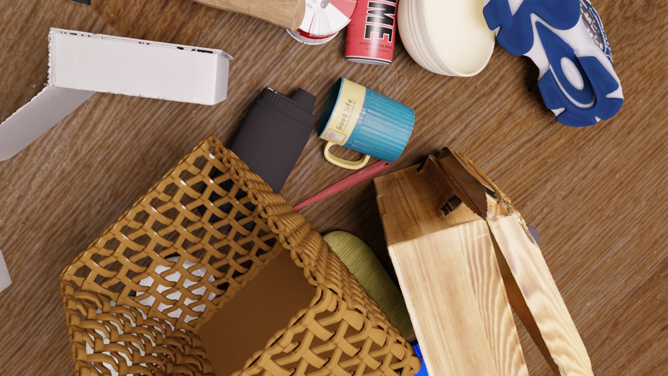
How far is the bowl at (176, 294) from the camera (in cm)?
66.5
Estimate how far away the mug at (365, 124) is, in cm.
63.9
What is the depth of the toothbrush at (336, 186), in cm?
67.7
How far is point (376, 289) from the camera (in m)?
0.65
